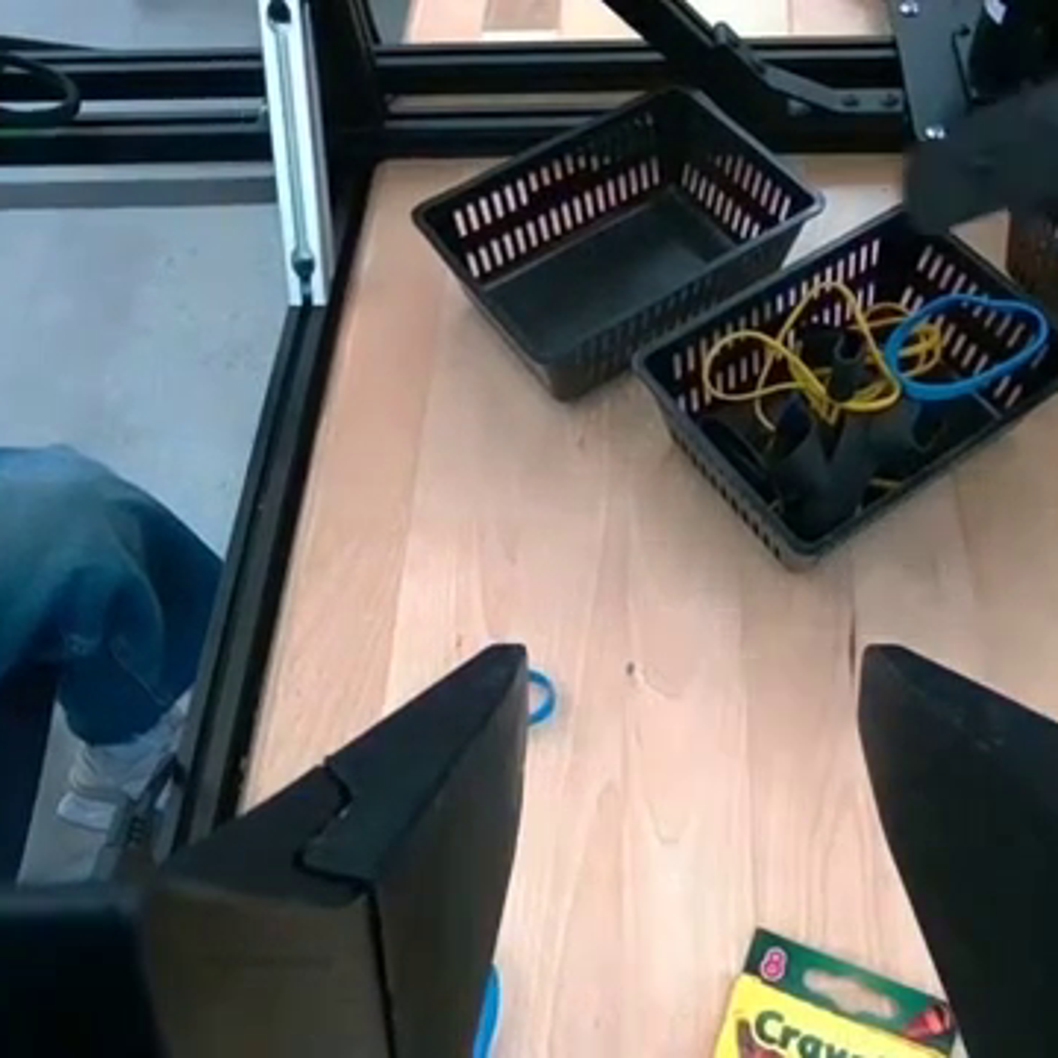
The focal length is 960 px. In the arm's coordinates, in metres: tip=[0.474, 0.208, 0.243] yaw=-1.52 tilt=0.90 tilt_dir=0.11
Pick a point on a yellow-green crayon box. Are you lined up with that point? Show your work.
Yellow-green crayon box: at (818, 1009)
Where the gripper would land if it went straight down: (696, 959)
Gap right in the picture ≈ 0.039 m
Gap up in the picture ≈ -0.016 m
Picture right, in the arm's axes = (cos(yaw), sin(yaw)) = (cos(-1.52), sin(-1.52)) = (0.051, -0.999)
Picture up, in the arm's axes = (-sin(yaw), cos(yaw)) = (0.999, 0.051)
Move = gap right · picture right + gap up · picture up = 0.039 · (0.051, -0.999) + (-0.016) · (0.999, 0.051) = (-0.014, -0.040) m
New position = tip + move = (0.474, 0.208) + (-0.014, -0.040) = (0.460, 0.168) m
Distance to move = √((-0.014)² + (-0.040)²) = 0.042 m
Lined up (within 0.02 m)? 0.042 ≥ 0.02, so no
